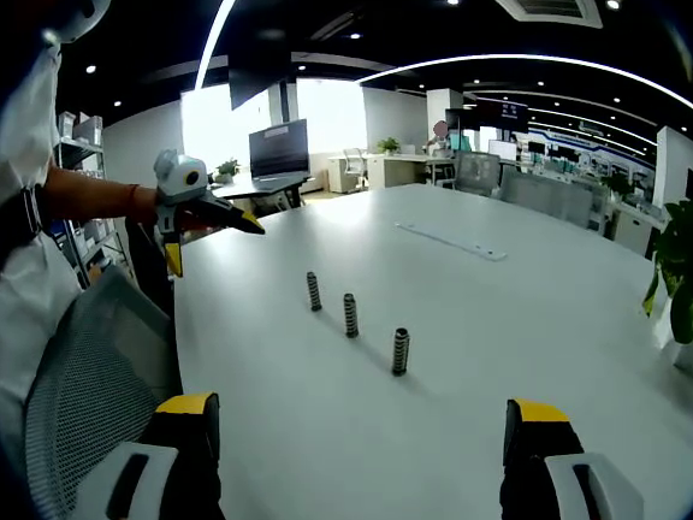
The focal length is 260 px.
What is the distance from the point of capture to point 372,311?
354mm

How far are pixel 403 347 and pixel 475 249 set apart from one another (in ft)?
1.24

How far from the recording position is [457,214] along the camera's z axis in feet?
2.49

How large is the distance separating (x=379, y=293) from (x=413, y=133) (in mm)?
6232

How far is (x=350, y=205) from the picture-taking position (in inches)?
36.51

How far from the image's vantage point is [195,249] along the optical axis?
0.67 meters

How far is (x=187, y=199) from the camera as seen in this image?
320mm

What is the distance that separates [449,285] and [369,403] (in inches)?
9.82

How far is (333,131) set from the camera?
4.57 m

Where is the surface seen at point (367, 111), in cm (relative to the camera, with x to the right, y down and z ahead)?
(41.7, -319.3, 479.4)

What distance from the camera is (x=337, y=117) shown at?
14.827 ft

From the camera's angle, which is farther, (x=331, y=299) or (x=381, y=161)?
(x=381, y=161)

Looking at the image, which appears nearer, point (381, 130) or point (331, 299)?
point (331, 299)

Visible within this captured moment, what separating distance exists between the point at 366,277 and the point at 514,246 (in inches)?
15.37

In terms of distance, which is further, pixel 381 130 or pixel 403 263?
pixel 381 130

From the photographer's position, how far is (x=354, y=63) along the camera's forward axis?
370.5cm

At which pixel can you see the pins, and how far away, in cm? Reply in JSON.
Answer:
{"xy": [351, 315], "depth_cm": 29.9}

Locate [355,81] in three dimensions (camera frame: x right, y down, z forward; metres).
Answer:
(0.149, -3.779, 4.421)
